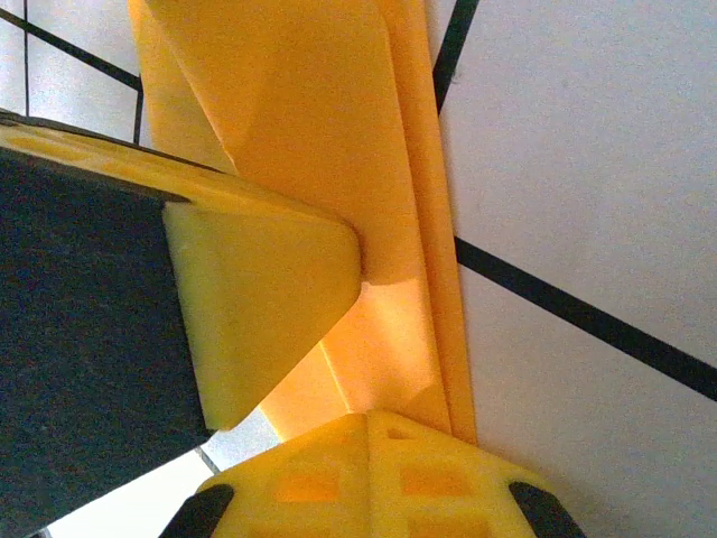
Can you tell how far pixel (446, 296) is from the camera, in mm? A rough figure will do. Use a full sentence.
=> The distance from the camera to pixel (446, 296) is 78 millimeters.
If you measured from the camera, how much farther would pixel (73, 34) be than pixel (307, 63), in mm? A rough figure will do. Use a full sentence.
=> The range offset of pixel (73, 34) beyond pixel (307, 63) is 74 millimeters.
What's the distance from my viewpoint to pixel (320, 187), in mm? A rough figure will do. Use a full sentence.
=> The depth at pixel (320, 187) is 88 millimeters.
